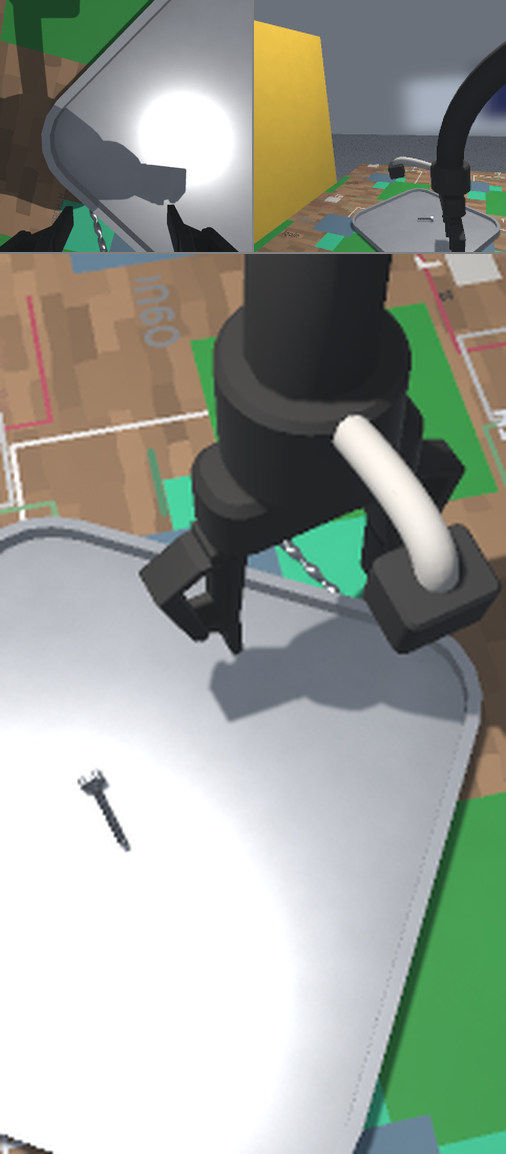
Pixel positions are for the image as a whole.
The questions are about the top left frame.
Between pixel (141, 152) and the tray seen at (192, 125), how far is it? 46mm.
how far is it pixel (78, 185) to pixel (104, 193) 22mm.
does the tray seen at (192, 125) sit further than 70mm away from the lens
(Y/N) Y.
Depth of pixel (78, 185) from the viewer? 172mm.
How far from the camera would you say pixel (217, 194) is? 173mm.
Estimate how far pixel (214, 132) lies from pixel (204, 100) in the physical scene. 27mm.
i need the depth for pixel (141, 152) 169mm.
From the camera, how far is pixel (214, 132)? 163mm.
